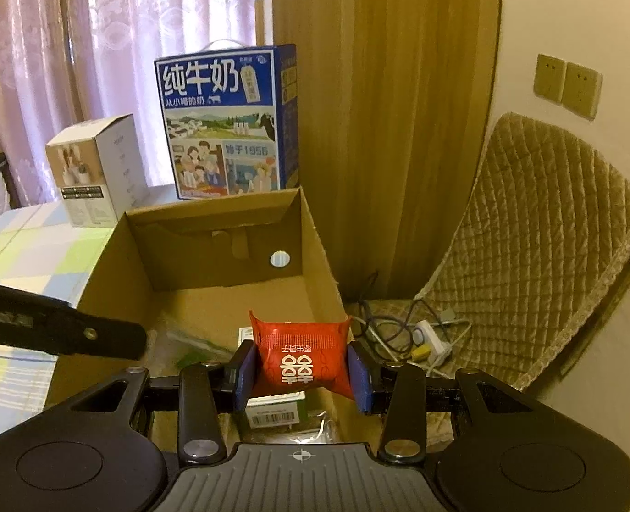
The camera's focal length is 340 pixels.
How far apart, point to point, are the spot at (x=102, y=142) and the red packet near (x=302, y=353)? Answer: The distance is about 0.536 meters.
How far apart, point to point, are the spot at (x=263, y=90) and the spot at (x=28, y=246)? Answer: The distance is about 0.542 meters.
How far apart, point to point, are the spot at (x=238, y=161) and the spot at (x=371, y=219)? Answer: The distance is about 0.394 meters.
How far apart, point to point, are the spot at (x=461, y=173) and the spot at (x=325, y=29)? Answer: The distance is about 0.473 meters.
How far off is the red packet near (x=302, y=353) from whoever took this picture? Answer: 0.132 meters or so.
